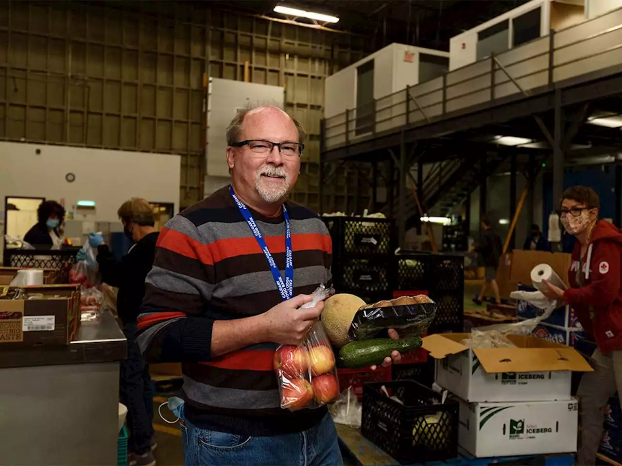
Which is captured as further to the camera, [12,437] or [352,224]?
[352,224]

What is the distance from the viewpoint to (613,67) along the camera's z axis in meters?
6.11

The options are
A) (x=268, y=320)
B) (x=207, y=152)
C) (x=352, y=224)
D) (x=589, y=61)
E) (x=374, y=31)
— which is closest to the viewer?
(x=268, y=320)

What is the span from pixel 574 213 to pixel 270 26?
12.3m

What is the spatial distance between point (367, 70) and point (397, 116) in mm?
2056

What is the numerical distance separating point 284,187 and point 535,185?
1388 cm

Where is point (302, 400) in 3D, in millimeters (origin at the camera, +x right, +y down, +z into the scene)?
(-20, 415, 1232)

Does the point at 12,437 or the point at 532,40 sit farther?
the point at 532,40

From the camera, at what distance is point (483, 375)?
2762mm

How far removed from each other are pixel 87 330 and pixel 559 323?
2934 mm

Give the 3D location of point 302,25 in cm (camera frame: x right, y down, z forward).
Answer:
(-22, -573, 1375)

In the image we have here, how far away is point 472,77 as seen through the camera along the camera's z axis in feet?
28.1

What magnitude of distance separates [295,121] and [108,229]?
28.6 feet

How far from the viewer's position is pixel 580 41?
654 cm

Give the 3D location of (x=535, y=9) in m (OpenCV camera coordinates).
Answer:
(3.62, -3.60, 8.02)

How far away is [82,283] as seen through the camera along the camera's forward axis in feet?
10.0

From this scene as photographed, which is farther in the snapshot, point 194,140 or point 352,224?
point 194,140

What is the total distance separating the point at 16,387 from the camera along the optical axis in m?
1.88

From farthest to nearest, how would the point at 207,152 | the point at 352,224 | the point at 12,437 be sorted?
the point at 207,152 → the point at 352,224 → the point at 12,437

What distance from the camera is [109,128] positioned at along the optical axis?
1213 cm

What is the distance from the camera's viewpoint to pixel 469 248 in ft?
42.6

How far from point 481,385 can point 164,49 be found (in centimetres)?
1230

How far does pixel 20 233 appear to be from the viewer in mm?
9078
